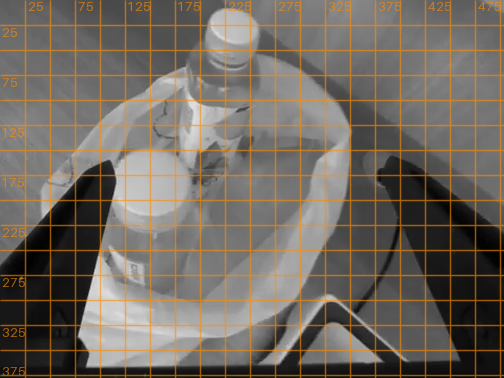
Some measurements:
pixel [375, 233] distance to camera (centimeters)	42.4
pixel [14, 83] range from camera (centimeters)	35.8
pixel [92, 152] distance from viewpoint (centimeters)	32.2
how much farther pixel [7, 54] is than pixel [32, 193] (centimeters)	6.0
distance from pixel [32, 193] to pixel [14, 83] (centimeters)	14.3
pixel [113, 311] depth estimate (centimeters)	25.4
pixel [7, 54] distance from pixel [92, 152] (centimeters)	18.4
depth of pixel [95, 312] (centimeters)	25.5
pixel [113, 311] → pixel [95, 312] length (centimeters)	1.6
